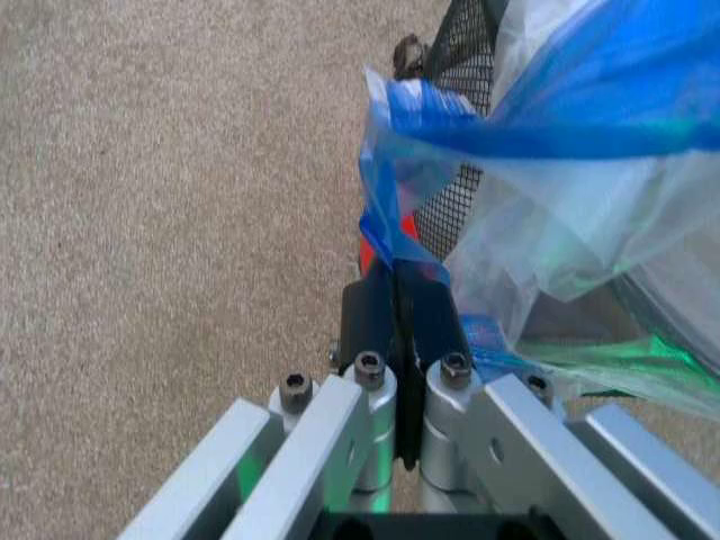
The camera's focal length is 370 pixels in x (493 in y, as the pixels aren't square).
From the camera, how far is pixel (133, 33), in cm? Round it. 36 cm
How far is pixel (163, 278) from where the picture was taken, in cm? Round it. 32 cm
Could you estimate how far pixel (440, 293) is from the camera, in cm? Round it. 11 cm
